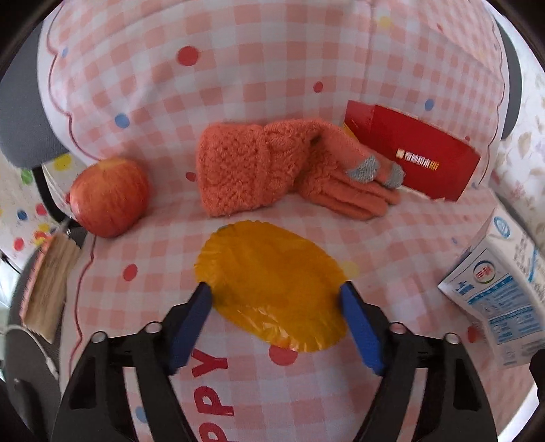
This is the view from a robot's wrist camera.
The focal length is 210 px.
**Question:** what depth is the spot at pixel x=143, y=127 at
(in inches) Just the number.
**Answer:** 5.1

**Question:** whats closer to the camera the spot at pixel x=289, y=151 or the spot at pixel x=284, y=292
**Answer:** spot at pixel x=284, y=292

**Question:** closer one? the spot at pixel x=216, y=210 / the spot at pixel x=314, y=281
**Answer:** spot at pixel x=314, y=281

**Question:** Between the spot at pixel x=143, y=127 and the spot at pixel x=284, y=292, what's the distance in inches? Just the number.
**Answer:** 6.5

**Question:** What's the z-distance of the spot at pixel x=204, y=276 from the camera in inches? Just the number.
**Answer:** 4.9

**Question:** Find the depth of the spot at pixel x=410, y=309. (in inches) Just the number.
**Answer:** 4.3

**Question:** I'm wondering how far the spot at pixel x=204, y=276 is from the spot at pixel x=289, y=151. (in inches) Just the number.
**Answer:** 4.1

